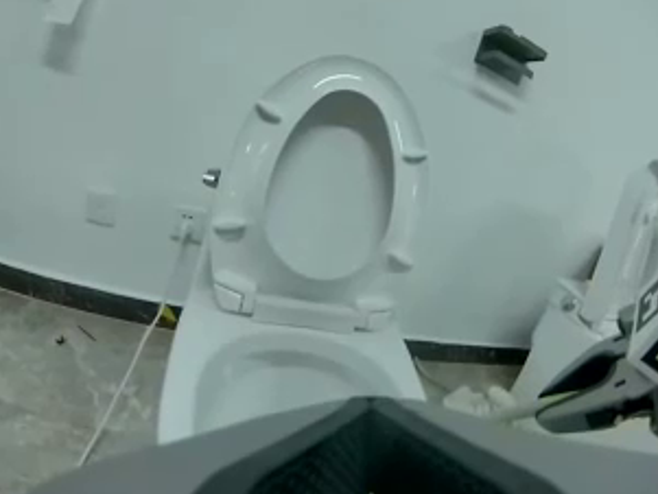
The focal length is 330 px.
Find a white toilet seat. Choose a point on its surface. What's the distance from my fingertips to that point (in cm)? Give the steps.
Where the fingertips would meet: pixel (397, 389), depth ≈ 11.0 cm
White toilet seat: pixel (315, 217), depth ≈ 57.4 cm
Forward = object depth - fingertip depth = 57.4 - 11.0 = 46.4 cm
Right of the fingertips ≈ -11.2 cm
Down from the fingertips ≈ -9.0 cm
Total distance = √(forward² + right² + down²) = √(46.4² + (-11.2)² + (-9.0)²) = 48.6 cm
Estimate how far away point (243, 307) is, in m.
0.50
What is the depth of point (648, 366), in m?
0.19
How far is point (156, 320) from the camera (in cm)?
86.4
